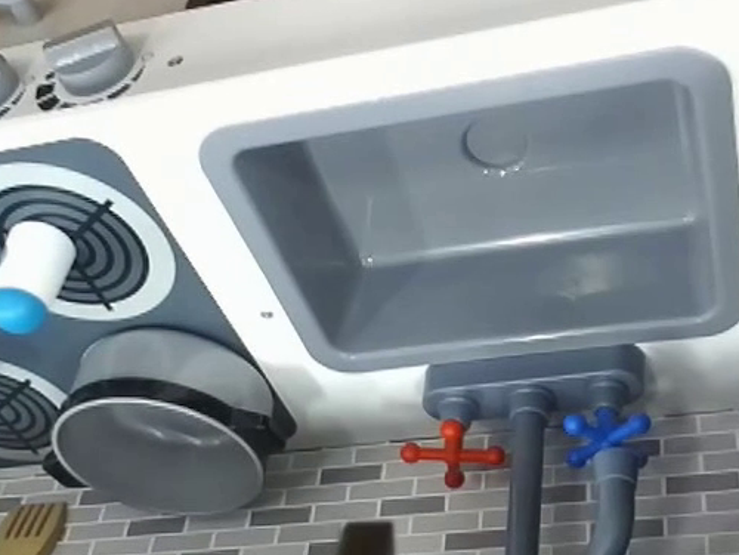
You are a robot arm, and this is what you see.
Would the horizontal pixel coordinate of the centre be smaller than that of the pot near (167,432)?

No

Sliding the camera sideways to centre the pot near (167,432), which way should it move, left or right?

Left

